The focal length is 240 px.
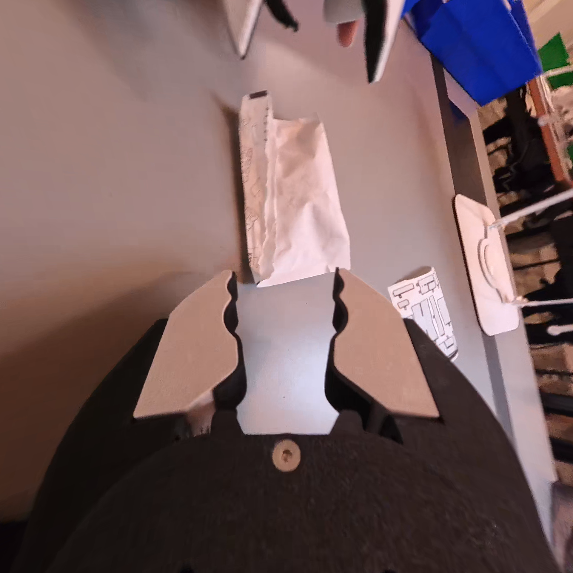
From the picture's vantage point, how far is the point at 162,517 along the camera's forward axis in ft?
0.14

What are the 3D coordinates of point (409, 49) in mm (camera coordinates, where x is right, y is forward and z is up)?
(206, 405, 399)

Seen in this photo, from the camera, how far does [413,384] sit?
0.07 metres

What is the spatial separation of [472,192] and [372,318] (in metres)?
0.50

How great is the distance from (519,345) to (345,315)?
0.52m

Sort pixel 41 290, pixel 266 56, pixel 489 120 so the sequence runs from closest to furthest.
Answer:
1. pixel 41 290
2. pixel 266 56
3. pixel 489 120

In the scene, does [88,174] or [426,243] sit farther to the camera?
[426,243]

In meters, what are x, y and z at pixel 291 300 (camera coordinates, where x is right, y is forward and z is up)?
(0.004, 0.186, -0.011)

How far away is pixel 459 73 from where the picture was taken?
1.624ft

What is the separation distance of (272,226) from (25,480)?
171 mm

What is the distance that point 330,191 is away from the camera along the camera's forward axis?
7.11 inches

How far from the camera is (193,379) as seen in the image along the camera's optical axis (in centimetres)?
6.9

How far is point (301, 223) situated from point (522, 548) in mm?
165

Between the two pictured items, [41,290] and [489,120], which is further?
[489,120]

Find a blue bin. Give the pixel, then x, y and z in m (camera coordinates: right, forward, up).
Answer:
(474,46), at (0.347, 0.443, 0.442)

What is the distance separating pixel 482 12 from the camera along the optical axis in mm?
391

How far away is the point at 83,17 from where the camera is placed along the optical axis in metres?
0.14

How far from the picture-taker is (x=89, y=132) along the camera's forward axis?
13.5 centimetres
